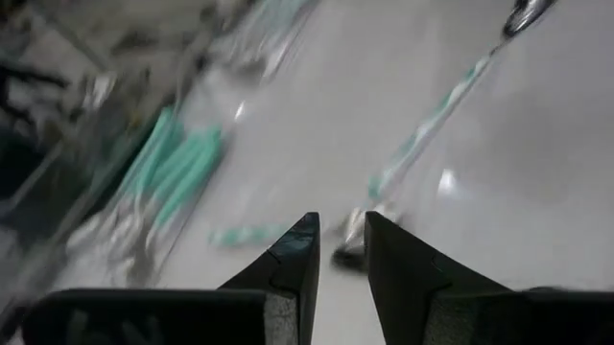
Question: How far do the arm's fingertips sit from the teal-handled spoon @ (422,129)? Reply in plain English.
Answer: The separation between the fingertips and the teal-handled spoon @ (422,129) measures 20.2 centimeters.

